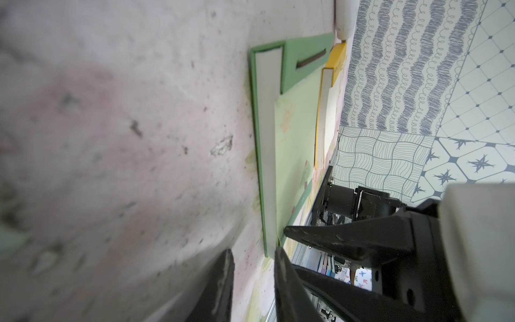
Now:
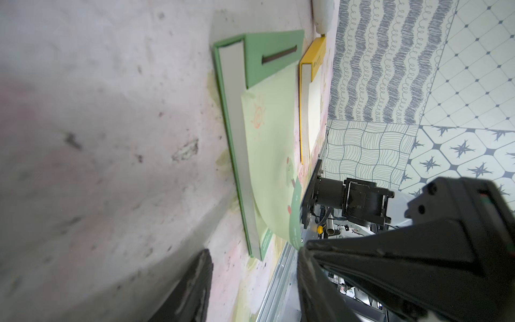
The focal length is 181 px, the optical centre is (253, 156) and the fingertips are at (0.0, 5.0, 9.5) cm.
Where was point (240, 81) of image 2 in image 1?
[275, 86]
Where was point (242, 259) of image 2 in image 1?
[259, 259]
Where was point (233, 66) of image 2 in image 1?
[270, 72]
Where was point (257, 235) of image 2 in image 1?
[273, 237]
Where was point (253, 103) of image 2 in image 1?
[283, 107]
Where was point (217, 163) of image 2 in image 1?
[245, 161]
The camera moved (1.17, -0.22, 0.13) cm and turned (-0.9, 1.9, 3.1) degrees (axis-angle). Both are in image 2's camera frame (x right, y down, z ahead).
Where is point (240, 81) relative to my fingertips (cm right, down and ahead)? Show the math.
Match in image 1: (275, 86)
Lens distortion: small
Without the rotation = (275, 86) rotated by (0.9, -1.9, -3.1) degrees = (265, 82)
Shift in x = 265 - 240 = 25 px
Pixels from centre = 265 - 253 = 12 px
Depth = (focal length · move right - pixels from centre · move ahead) / shift = (181 · 1.17 - 12 · 0.13) / 25 = (211.77 - 1.56) / 25 = 210.21 / 25 = 8.4 cm
Right of the camera ≈ -0.6 cm
Down from the camera ≈ -3.3 cm
Offset = (right, down, depth) - fingertips = (-0.6, -3.3, 8.4) - (0.0, 5.0, 9.5) = (-0.6, -8.3, -1.1) cm
Is that point where the fingertips would close? no
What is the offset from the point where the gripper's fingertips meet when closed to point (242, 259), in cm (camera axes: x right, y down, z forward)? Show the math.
Match in image 1: (259, 259)
Lens distortion: small
Without the rotation = (259, 259) rotated by (0.9, -1.9, -3.1) degrees = (258, 255)
Shift in x = 258 - 242 = 16 px
Pixels from centre = 258 - 253 = 5 px
Depth = (focal length · move right - pixels from centre · move ahead) / shift = (181 · 1.17 - 5 · 0.13) / 16 = (211.77 - 0.65) / 16 = 211.12 / 16 = 13.2 cm
Right of the camera ≈ -0.8 cm
Down from the camera ≈ 7.0 cm
Offset = (right, down, depth) - fingertips = (-0.8, 7.0, 13.2) - (0.0, 5.0, 9.5) = (-0.8, 2.0, 3.7) cm
Is that point where the fingertips would close? no
